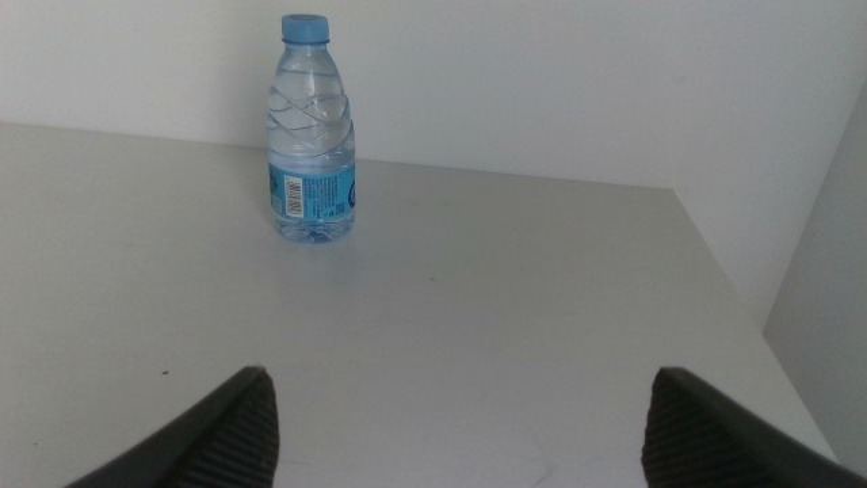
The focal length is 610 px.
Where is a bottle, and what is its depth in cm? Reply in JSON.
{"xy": [312, 130], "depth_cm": 45.2}
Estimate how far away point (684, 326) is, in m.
0.43
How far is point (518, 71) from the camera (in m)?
0.60
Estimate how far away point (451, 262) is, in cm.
48.8
